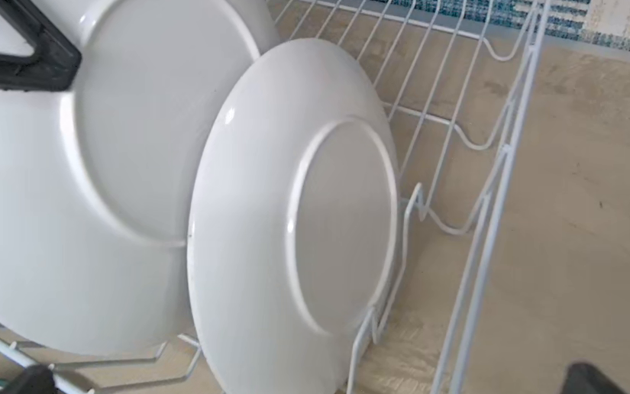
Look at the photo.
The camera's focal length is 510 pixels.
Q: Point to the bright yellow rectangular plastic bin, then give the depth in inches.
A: I can't see the bright yellow rectangular plastic bin here.
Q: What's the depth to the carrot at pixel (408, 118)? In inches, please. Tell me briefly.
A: I don't see any carrot in this image.
Q: Can you see a larger plate?
A: Yes.
Q: Locate a smaller plate and estimate the distance from the camera (inches).
A: (299, 226), 10.0 inches
